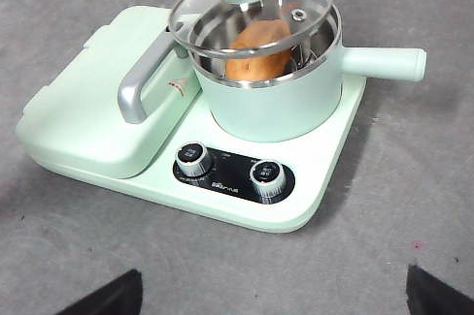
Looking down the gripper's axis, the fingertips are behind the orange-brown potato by 33 centimeters.
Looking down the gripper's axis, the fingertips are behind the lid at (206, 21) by 37 centimeters.
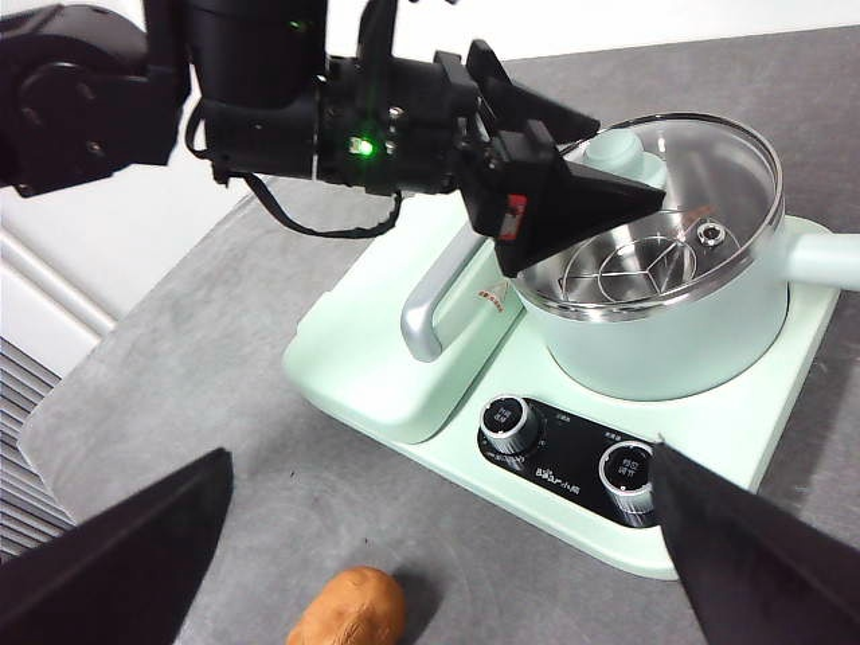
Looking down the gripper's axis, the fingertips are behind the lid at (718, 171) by 25 centimeters.
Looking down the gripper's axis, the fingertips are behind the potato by 18 centimeters.
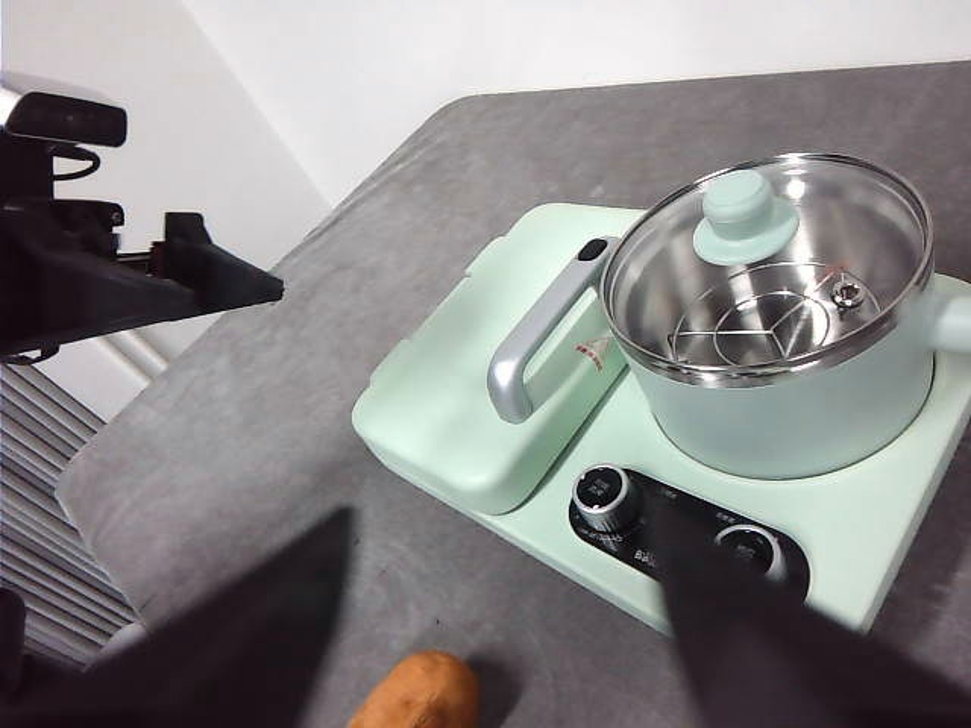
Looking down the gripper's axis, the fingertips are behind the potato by 18 centimeters.
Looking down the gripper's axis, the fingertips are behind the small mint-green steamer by 21 centimeters.
